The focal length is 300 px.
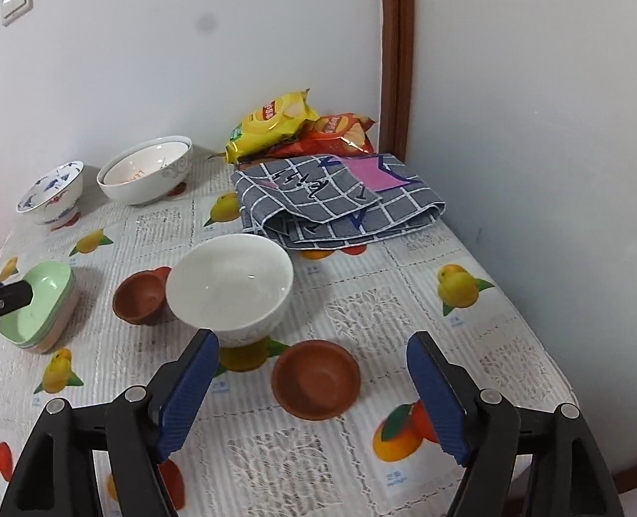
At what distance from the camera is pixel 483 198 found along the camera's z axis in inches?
18.59

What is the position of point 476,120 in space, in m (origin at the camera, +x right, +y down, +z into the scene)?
(0.272, -0.235, 0.428)

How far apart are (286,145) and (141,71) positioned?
1.144ft

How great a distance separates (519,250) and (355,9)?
57.4 cm

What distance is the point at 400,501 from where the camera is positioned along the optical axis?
173 millimetres

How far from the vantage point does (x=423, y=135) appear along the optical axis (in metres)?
0.592

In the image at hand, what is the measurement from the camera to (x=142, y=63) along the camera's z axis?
1.402 ft

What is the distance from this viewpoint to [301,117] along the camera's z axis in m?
0.468

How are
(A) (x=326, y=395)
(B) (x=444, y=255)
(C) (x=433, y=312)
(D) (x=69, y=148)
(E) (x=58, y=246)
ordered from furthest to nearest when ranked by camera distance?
(D) (x=69, y=148)
(E) (x=58, y=246)
(B) (x=444, y=255)
(C) (x=433, y=312)
(A) (x=326, y=395)

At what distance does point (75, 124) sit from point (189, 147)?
11.82 inches

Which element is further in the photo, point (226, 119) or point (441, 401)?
point (226, 119)

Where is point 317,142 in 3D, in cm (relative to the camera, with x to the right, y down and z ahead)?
(-0.1, -20.3, 50.3)

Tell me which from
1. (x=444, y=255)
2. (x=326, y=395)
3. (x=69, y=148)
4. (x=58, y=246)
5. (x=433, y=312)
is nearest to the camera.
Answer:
(x=326, y=395)

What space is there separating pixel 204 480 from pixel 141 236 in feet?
1.179

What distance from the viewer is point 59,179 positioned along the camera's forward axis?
18.73 inches

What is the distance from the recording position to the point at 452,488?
17.3cm

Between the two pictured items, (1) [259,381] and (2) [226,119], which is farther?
(2) [226,119]

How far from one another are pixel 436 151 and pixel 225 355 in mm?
547

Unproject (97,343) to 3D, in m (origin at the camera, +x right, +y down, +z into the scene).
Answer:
(-0.257, 0.100, 0.271)

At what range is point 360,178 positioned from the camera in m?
0.430

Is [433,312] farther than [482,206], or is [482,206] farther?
[482,206]

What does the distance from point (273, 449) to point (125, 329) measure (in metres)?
0.217

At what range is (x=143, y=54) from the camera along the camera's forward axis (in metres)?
0.416
